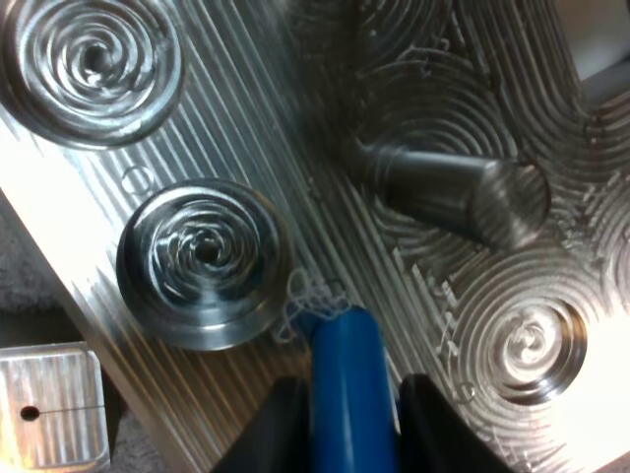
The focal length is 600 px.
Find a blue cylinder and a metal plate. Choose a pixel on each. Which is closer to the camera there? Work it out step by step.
Blue cylinder: at (352, 429), depth ≈ 9.5 cm
Metal plate: at (499, 322), depth ≈ 16.2 cm
Depths: 9.5 < 16.2
Closer to the camera: blue cylinder
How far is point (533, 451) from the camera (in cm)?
17.2
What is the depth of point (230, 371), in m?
0.146
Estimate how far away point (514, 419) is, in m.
0.168
